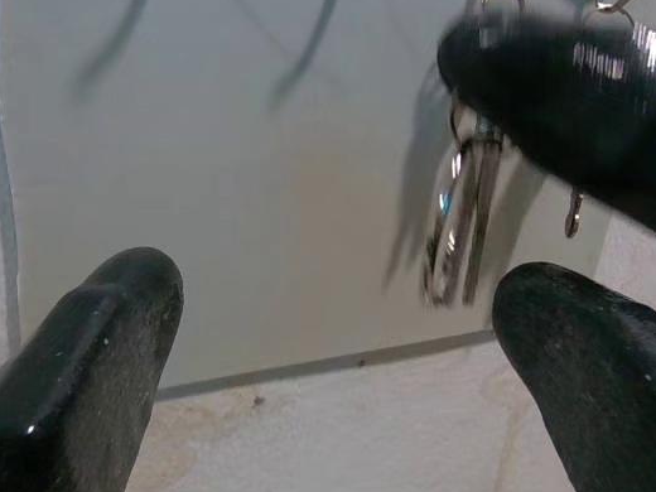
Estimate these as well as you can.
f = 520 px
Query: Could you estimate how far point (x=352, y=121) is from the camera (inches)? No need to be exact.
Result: 8 inches
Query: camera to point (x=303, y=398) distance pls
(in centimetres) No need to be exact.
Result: 25 centimetres
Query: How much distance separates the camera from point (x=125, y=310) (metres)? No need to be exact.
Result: 0.07 metres
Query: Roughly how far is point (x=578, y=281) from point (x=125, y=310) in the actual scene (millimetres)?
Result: 73 millimetres
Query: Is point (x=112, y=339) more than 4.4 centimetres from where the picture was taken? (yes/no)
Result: yes
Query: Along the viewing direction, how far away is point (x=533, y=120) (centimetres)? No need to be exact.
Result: 11 centimetres
